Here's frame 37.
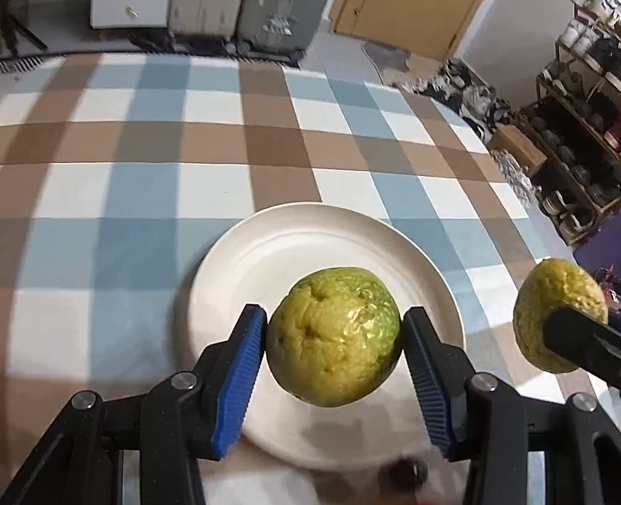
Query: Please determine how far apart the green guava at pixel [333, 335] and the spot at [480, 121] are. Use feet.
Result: 7.3
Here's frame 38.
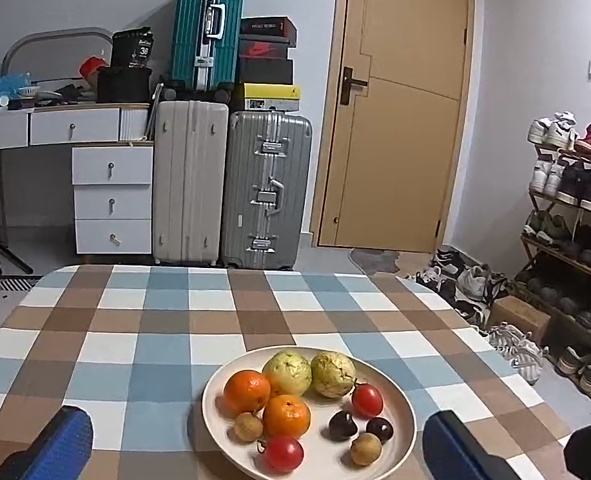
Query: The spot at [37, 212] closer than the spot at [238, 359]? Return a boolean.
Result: false
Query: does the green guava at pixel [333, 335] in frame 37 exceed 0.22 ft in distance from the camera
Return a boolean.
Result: true
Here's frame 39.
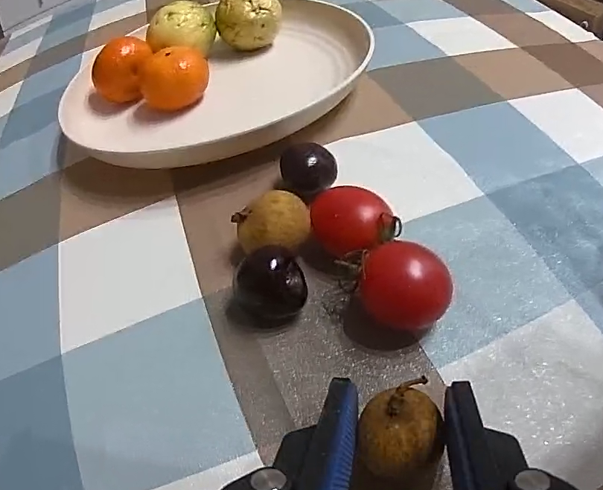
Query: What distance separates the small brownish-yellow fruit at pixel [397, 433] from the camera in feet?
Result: 0.3
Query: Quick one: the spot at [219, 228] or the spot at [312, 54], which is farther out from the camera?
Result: spot at [312, 54]
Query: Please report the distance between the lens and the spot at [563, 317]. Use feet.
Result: 0.6
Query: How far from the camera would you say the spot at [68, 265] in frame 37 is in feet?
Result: 0.8
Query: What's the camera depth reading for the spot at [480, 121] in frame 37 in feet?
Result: 6.2
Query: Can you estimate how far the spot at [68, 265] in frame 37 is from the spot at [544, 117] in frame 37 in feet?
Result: 6.9
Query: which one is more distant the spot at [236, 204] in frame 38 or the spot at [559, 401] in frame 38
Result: spot at [236, 204] in frame 38
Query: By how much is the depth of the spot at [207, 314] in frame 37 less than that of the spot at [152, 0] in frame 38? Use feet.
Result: 5.8
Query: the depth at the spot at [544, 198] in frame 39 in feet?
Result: 0.7
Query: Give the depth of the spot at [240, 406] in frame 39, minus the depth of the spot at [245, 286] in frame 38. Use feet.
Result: -1.8
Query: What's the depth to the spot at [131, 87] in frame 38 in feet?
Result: 5.5
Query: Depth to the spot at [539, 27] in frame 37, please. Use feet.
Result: 5.5
